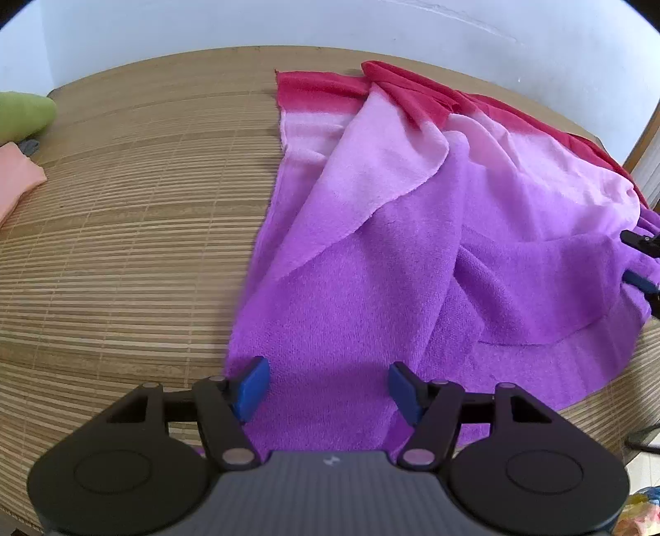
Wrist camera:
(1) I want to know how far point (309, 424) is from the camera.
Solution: Approximately 14.9 centimetres.
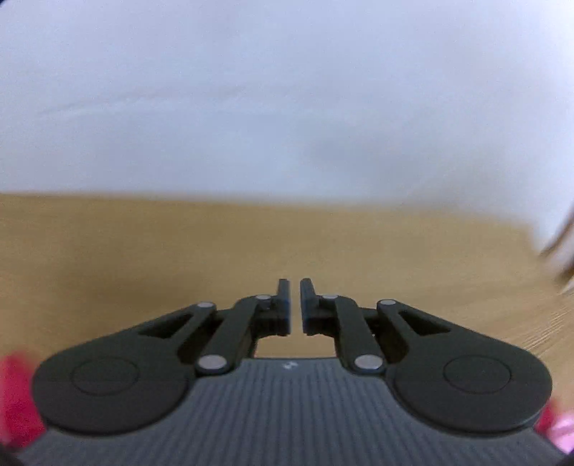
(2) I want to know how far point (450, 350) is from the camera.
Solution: Approximately 6.1 centimetres.
